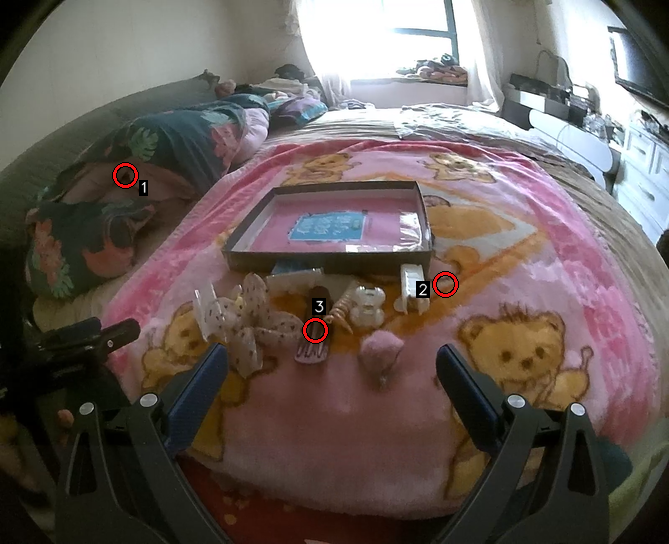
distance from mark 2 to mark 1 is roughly 34.1 in
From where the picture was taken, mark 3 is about 10.5 in away.
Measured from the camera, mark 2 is 12.0 in away.
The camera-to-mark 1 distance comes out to 21.6 in.
